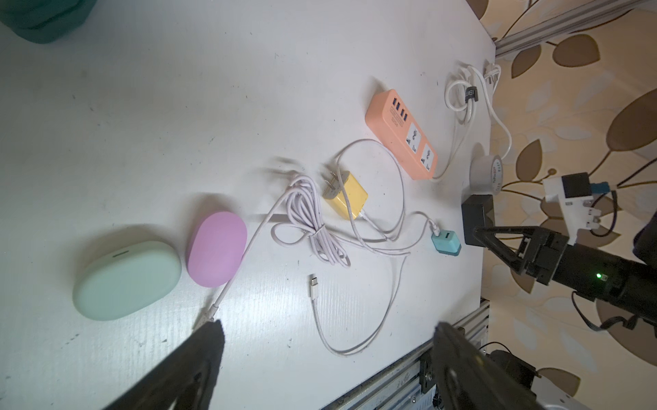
To get my fingers lined up with the orange power strip, which way and how far do I move sideways? (in centimeters) A rough figure will do. Leave out the unit. Count right as positive. -> 9
How far must I translate sideways so my jaws align with the pink case located at x=220, y=240? (in centimeters) A rough figure will do. Leave out the unit. Use signs: + is right. -> -9
Is the teal USB charger block at a distance of less than 20 centimetres from the tips of the gripper fingers? Write 1 for yes and 0 for no. -> 0
With 20 centimetres more along my pointing direction, would I still be short of the pink case located at x=220, y=240? Write 1 for yes and 0 for no. -> 0
